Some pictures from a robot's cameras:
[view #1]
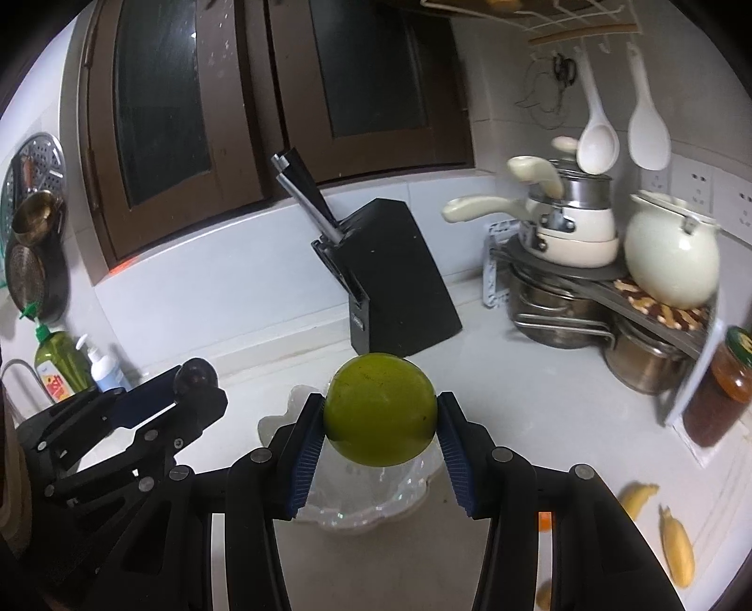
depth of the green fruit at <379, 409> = 0.101 m.
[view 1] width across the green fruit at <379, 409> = 0.043 m.
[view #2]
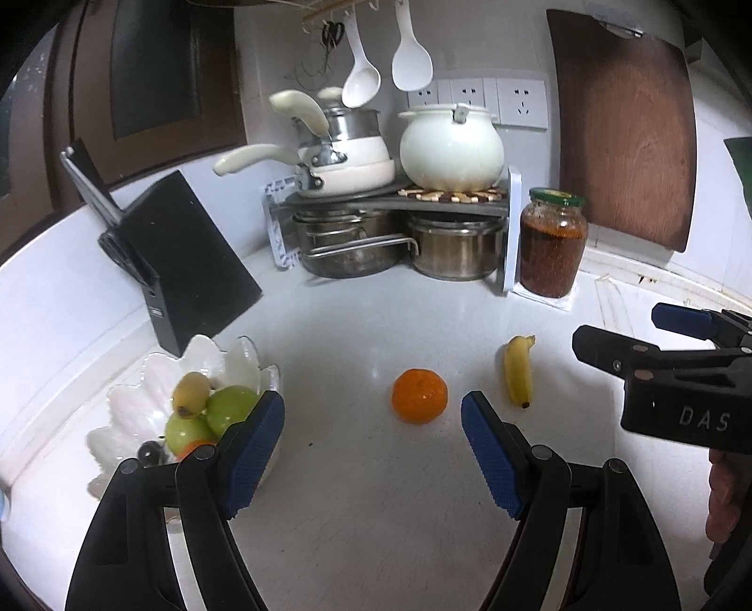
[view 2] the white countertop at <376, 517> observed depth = 0.165 m.
